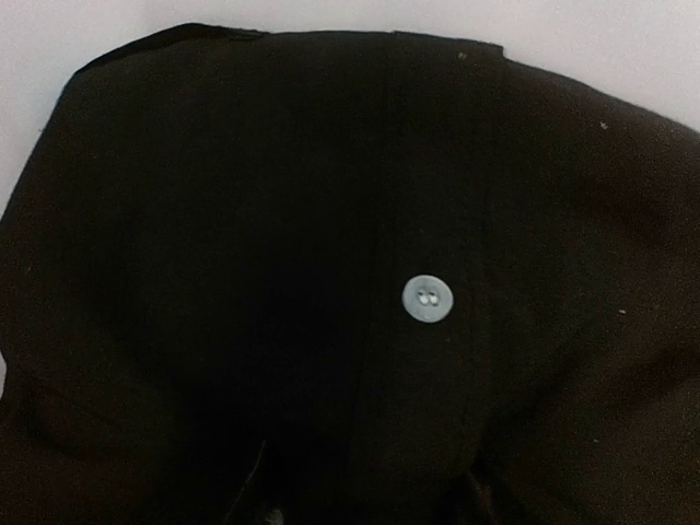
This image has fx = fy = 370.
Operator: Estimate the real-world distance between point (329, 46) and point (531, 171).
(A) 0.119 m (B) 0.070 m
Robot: B
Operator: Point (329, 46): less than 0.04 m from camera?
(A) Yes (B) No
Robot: B
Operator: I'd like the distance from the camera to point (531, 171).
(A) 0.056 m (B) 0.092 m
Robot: B
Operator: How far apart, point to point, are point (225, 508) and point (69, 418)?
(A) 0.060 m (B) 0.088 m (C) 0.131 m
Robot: A
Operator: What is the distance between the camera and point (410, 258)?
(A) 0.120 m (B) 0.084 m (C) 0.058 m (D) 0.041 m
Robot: B
